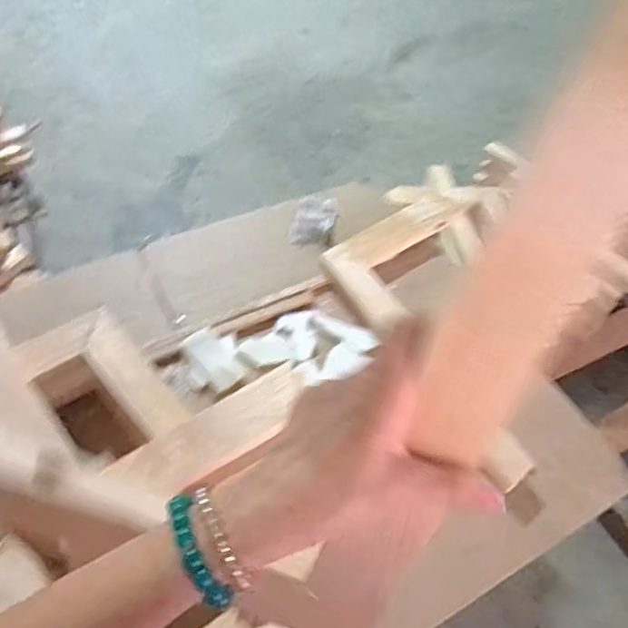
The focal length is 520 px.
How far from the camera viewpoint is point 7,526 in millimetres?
581

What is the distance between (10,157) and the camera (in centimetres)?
177.9

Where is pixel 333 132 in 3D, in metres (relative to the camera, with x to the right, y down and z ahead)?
(0.086, -0.793, 2.263)

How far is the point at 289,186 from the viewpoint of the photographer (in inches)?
81.90

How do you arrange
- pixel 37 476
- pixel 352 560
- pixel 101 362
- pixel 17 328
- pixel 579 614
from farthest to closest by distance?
pixel 579 614
pixel 17 328
pixel 101 362
pixel 37 476
pixel 352 560

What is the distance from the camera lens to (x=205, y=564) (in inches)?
9.04

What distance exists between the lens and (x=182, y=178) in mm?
1990

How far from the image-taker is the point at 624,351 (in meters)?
1.501

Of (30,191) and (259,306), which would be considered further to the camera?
(30,191)

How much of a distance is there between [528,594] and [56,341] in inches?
45.33

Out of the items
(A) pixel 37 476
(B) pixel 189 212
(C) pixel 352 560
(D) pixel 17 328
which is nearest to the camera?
(C) pixel 352 560

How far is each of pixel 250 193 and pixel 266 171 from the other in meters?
0.116

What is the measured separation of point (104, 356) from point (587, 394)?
1.390 m

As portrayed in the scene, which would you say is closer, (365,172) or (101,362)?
(101,362)

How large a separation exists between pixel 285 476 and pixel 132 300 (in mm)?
656

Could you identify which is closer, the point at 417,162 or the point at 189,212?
the point at 189,212

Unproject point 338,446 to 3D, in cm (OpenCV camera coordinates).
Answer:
(1.2, 6.5, 25.1)

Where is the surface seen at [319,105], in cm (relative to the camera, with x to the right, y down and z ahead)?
(2.6, -91.6, 227.1)

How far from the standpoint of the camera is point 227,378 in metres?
0.745

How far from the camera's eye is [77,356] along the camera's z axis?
648 mm

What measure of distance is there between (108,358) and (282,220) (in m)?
0.431

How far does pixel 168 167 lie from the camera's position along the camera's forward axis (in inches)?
79.55

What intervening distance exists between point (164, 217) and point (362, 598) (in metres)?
1.724
